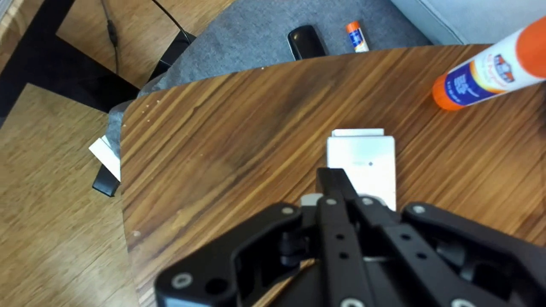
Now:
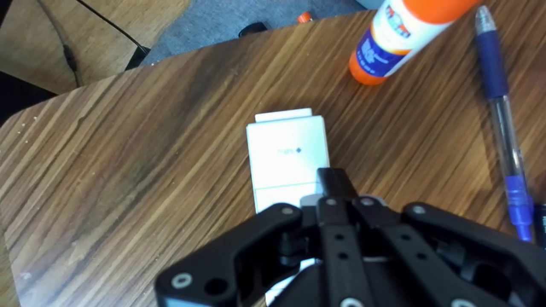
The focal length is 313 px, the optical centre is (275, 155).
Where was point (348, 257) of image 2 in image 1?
on the gripper
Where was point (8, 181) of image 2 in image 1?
[129, 152]
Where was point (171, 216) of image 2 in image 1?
[263, 200]
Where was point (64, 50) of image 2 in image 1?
[108, 25]
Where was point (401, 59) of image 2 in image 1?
[492, 95]
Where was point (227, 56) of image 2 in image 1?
[327, 69]
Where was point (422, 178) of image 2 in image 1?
[483, 196]
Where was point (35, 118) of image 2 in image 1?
[158, 102]
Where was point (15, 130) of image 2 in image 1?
[140, 109]
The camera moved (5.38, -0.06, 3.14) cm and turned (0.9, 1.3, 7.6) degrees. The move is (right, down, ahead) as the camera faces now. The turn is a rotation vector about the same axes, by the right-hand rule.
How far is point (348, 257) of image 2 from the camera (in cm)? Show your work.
In image 1: it moves with the camera, so can't triangulate
Depth: about 8.8 cm
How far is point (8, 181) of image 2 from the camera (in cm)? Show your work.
In image 1: (129, 152)
Lens distortion: small
Corrected for the turn = (129, 152) rotated by (-0.9, -1.3, -7.6) degrees = (121, 177)
Disparity in x = 121 - 8 = 113 px
Pixels from centre = 121 - 275 = -154 px
Depth = (focal length * move right - pixels from centre * move ahead) / disparity = (313 * 5.38 - (-154) * 3.14) / 113 = (1683.94 - (-483.56)) / 113 = 2167.5 / 113 = 19.2 cm
